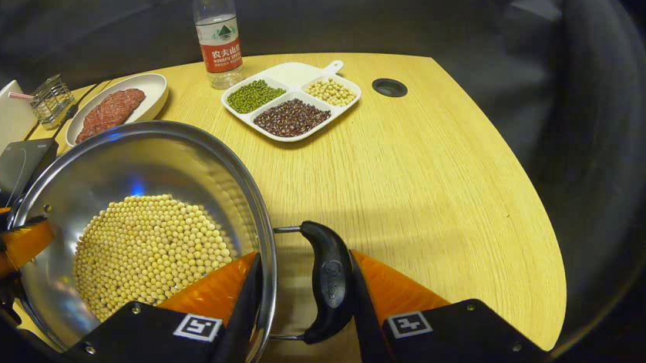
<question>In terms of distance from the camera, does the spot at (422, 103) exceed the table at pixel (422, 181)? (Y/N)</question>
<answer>Y.</answer>
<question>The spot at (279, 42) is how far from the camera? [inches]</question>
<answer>About 16.0 inches.</answer>
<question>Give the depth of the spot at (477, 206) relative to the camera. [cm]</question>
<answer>About 21.4 centimeters.</answer>
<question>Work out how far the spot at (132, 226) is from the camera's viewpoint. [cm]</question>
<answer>About 18.3 centimeters.</answer>
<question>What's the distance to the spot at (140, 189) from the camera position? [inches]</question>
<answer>About 8.0 inches.</answer>
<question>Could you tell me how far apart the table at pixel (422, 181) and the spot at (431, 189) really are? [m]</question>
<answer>About 0.014 meters.</answer>
